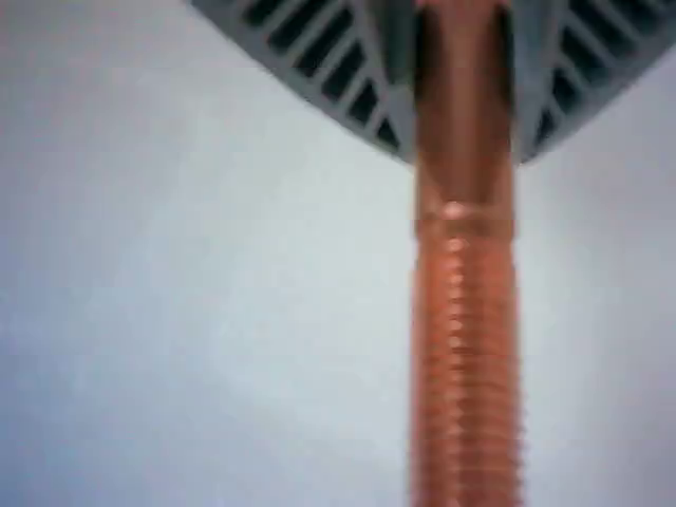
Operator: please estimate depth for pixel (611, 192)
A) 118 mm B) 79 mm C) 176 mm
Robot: C)
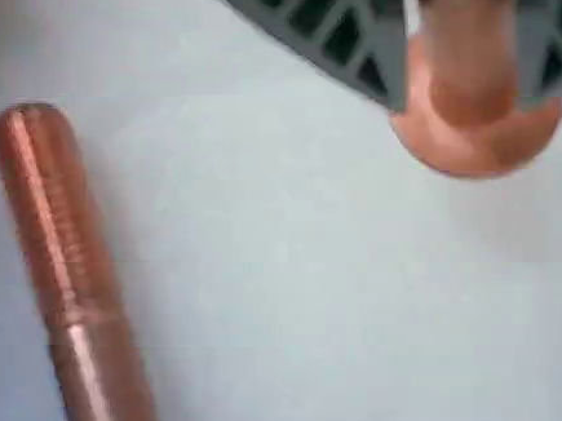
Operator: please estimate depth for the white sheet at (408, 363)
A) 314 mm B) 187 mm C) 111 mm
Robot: B)
